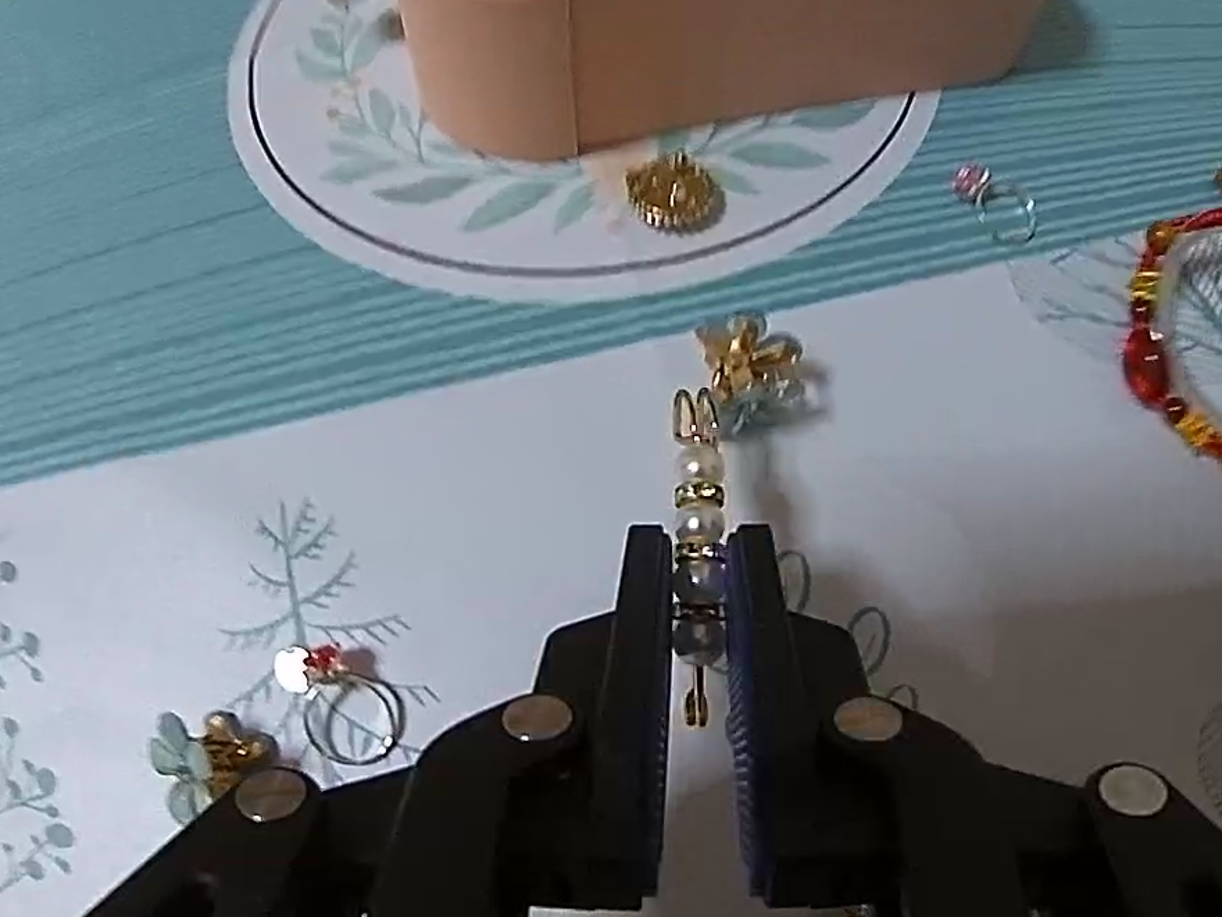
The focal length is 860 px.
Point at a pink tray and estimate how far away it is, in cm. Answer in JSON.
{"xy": [757, 49], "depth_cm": 18.5}
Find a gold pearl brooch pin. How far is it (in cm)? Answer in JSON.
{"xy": [697, 474], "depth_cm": 13.7}
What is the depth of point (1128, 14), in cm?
24.5
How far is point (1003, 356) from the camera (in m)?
0.175
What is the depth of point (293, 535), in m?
0.148
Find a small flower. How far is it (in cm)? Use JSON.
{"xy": [208, 753], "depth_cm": 12.0}
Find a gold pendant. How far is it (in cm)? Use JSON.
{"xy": [671, 192], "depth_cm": 18.6}
